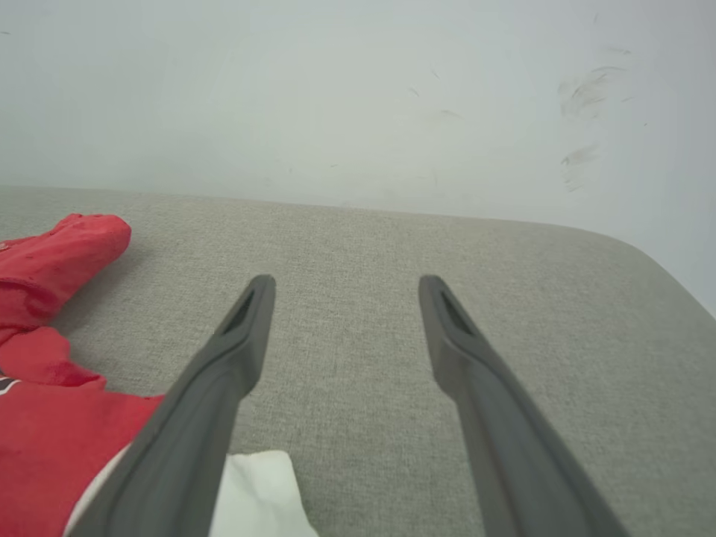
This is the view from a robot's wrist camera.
Looking through the camera, pixel (473, 45) is about 47.6 cm away.
In terms of distance to the camera, between pixel (564, 184) and pixel (369, 26) the larger belongs to pixel (564, 184).
The estimated depth of pixel (118, 147) from the camera is 58.0 cm.
Judging by eye, pixel (534, 118) is 52.5 cm from the camera.
Pixel (596, 63) sits 47.9 cm from the camera.
